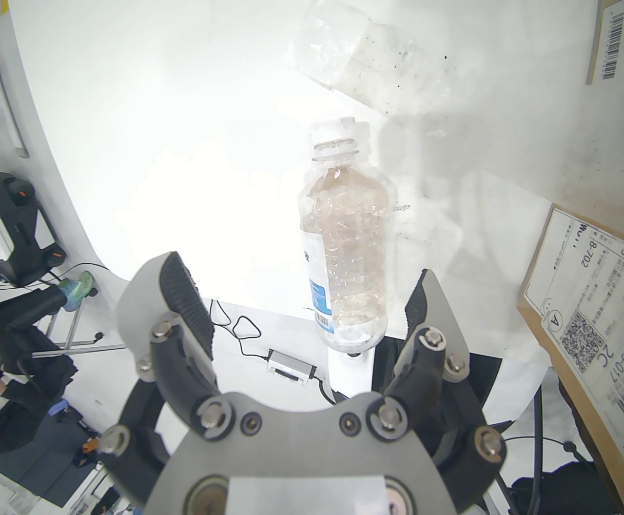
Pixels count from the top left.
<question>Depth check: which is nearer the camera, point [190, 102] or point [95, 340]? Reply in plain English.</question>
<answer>Point [190, 102].</answer>
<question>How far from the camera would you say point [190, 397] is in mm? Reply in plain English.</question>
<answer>Somewhere near 64 millimetres.</answer>
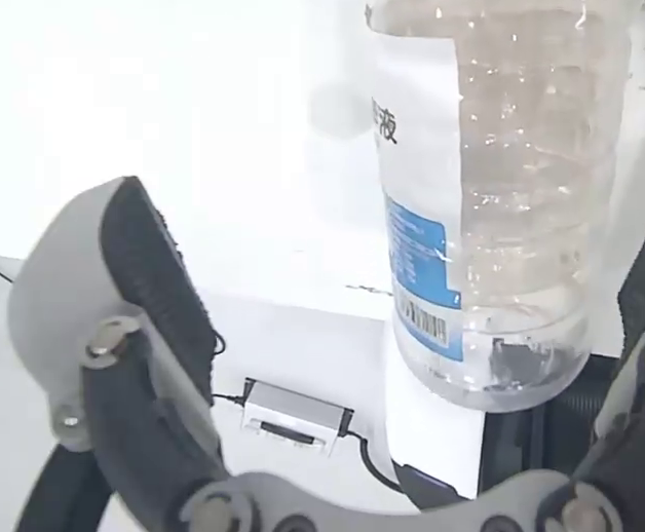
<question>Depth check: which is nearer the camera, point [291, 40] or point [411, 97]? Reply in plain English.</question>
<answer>Point [411, 97].</answer>
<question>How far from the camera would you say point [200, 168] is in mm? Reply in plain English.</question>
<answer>Somewhere near 204 millimetres.</answer>
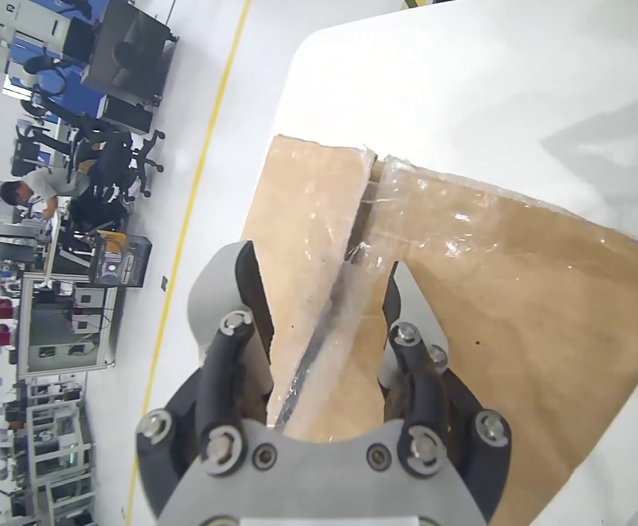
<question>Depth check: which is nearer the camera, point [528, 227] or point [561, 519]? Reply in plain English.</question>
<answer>Point [528, 227].</answer>
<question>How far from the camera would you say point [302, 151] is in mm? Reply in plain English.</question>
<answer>Somewhere near 192 millimetres.</answer>
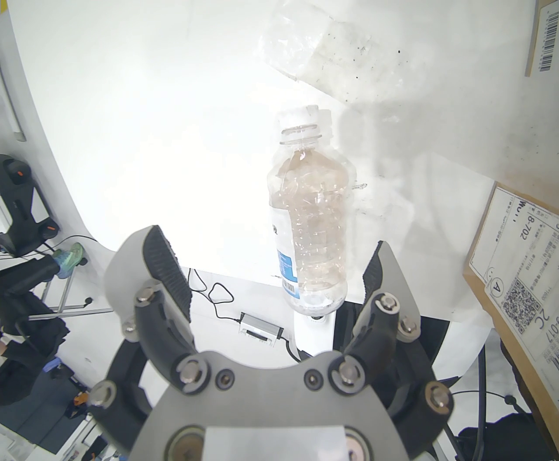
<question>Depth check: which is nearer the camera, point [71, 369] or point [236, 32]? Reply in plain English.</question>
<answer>Point [236, 32].</answer>
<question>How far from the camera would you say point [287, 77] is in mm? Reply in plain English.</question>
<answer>Somewhere near 167 millimetres.</answer>
